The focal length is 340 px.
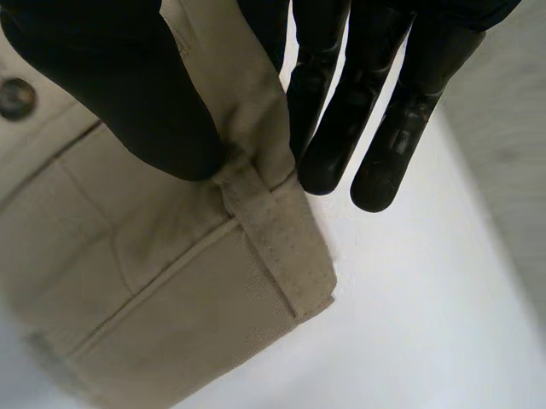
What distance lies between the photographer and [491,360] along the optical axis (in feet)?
1.47

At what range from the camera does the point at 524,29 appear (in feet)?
1.71

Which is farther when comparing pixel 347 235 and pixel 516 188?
pixel 516 188

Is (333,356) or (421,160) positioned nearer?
(333,356)

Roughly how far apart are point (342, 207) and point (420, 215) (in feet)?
0.54

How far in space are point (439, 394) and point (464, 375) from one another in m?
0.06

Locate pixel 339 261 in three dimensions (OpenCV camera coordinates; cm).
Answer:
(7.0, 5.9, 33.5)

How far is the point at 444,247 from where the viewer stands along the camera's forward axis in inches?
18.67

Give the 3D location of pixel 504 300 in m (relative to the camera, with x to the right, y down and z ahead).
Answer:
(0.380, 0.160, 0.538)

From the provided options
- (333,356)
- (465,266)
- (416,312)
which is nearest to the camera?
(333,356)

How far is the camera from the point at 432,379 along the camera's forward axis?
0.36 meters

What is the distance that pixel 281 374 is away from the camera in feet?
0.83

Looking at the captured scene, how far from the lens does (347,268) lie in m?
0.34

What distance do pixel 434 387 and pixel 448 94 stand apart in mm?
499

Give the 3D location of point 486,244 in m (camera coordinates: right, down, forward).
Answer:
(0.371, 0.073, 0.571)

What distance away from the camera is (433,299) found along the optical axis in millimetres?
411

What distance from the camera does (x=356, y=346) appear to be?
308mm

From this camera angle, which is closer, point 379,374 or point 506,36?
point 379,374

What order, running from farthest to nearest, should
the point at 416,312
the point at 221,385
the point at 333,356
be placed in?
the point at 416,312 > the point at 333,356 > the point at 221,385

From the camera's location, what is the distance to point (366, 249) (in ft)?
1.20

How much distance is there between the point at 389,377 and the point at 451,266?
21.8cm

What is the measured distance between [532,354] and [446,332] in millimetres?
257

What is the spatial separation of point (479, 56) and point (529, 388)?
528mm
